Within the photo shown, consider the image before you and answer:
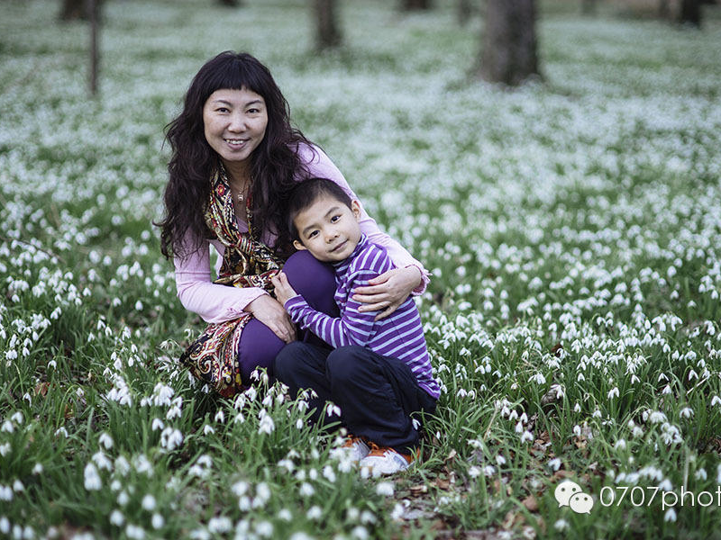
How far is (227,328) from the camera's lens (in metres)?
3.63

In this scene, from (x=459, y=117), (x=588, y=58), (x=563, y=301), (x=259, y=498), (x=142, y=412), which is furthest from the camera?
(x=588, y=58)

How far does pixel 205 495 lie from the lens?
2884 mm

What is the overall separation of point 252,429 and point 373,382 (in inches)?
26.8

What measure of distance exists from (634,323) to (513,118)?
930 cm

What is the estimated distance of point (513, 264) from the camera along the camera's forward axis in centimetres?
590

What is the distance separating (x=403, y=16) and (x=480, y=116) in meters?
26.5

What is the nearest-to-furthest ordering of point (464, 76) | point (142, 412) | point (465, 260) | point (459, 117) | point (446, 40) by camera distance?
point (142, 412) → point (465, 260) → point (459, 117) → point (464, 76) → point (446, 40)

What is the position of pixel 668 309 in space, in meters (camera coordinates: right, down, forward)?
(2.62, 0.33, 5.13)

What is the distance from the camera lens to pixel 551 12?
43.0m

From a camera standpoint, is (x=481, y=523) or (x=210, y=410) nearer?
(x=481, y=523)

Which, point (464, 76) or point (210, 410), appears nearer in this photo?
point (210, 410)

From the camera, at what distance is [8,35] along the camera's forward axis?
2478cm

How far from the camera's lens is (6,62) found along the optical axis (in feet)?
63.9

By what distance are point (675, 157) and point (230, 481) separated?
9.89m

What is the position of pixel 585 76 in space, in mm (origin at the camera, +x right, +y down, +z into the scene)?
(6870, -5907, 18423)

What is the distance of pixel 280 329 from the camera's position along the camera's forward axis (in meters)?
3.46

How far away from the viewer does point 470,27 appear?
31366 mm

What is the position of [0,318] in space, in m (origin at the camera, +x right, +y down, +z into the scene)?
(-2.36, 0.32, 3.97)

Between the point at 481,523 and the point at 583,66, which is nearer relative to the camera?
the point at 481,523

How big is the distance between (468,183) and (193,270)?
6132 mm

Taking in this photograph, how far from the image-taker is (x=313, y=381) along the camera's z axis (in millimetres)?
3288

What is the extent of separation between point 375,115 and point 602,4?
145ft
